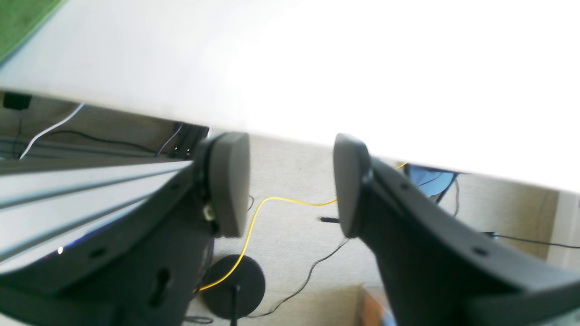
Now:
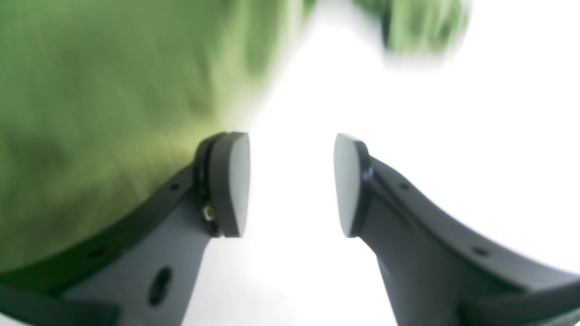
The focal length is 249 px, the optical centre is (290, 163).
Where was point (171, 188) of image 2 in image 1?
on the gripper
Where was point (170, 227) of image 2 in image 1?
on the gripper
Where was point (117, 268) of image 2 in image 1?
on the gripper
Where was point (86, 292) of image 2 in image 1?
on the gripper
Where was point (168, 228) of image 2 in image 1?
on the gripper
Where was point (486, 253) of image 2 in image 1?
on the gripper
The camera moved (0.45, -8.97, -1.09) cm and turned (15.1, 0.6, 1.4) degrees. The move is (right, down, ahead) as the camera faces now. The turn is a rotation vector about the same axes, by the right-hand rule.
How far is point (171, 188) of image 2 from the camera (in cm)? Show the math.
Same point in image 1: it moves with the camera, so can't triangulate
Estimated depth ≈ 8.2 cm
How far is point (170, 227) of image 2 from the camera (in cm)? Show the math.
Same point in image 1: it moves with the camera, so can't triangulate
Estimated depth ≈ 7.1 cm
